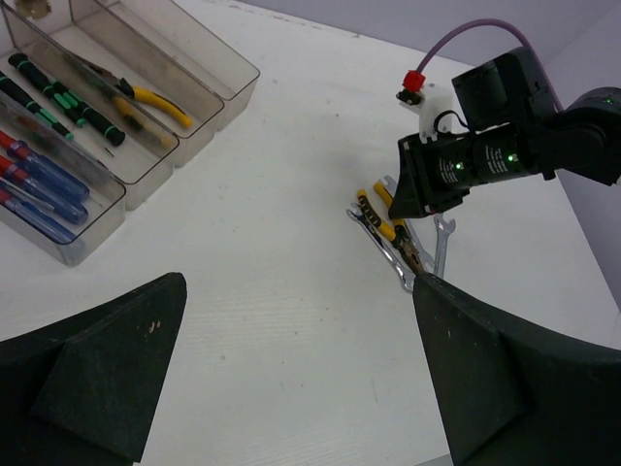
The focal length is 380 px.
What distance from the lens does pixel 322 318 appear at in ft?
1.459

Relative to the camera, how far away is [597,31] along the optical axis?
79.1 centimetres

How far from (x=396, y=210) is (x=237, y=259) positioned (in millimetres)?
221

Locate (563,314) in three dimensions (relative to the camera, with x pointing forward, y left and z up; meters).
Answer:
(0.626, -0.418, -0.126)

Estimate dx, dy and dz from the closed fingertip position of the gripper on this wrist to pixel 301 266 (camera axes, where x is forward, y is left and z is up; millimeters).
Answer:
(311, 8, -18)

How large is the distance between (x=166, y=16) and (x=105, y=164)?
8.85 inches

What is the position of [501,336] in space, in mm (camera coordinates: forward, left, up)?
(81, -41, -21)

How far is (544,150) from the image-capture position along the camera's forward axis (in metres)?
0.334

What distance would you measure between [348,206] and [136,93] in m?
0.301

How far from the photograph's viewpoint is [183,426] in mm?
347

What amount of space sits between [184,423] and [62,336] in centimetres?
31.0

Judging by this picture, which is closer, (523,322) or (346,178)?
(523,322)

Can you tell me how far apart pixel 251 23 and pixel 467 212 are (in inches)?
18.18

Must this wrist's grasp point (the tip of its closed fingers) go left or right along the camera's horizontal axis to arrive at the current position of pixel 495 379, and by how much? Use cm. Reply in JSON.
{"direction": "right", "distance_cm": 4.6}

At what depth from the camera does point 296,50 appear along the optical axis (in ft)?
2.018

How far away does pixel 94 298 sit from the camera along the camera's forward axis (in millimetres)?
358

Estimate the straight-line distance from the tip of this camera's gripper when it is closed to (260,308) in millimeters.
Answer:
282

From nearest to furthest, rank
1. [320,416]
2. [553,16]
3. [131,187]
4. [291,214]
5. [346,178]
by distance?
1. [131,187]
2. [320,416]
3. [291,214]
4. [346,178]
5. [553,16]

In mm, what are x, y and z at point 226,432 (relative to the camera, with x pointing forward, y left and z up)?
(359, 82, -185)

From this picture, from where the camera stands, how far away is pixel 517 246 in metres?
0.643

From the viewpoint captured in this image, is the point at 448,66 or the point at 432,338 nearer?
the point at 432,338

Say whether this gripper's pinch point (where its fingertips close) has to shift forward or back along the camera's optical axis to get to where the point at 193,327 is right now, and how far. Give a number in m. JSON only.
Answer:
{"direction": "forward", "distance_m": 0.234}

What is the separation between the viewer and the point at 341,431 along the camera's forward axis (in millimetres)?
403

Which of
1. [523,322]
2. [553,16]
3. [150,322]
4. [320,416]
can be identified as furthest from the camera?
[553,16]

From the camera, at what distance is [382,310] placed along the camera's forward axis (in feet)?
1.585

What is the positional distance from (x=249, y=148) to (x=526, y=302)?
19.17 inches

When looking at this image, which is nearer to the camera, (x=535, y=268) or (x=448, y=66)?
(x=535, y=268)
